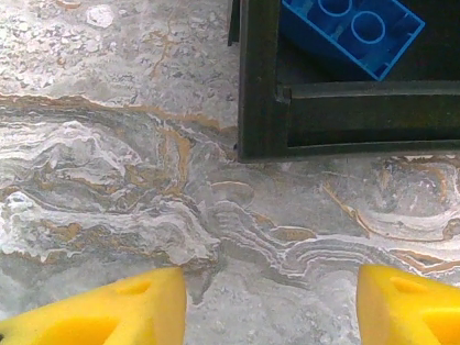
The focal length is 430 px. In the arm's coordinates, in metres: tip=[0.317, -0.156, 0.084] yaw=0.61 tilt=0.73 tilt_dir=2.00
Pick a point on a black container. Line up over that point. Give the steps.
Black container: at (258, 29)
Going straight down, the gripper lands at: (239, 273)
Offset right in the picture ≈ -0.002 m
Offset up in the picture ≈ 0.064 m
Picture right, in the arm's axes = (cos(yaw), sin(yaw)) = (cos(0.61), sin(0.61)) = (0.820, 0.573)
Picture up, in the arm's axes = (-sin(yaw), cos(yaw)) = (-0.573, 0.820)
Move = offset right × picture right + offset up × picture up = -0.002 × (0.820, 0.573) + 0.064 × (-0.573, 0.820) = (-0.038, 0.051) m
Target = tip + move = (0.317, -0.156) + (-0.038, 0.051) = (0.279, -0.105) m
Distance to move = √((-0.038)² + 0.051²) = 0.064 m
Already lined up (within 0.02 m)? 0.064 ≥ 0.02, so no
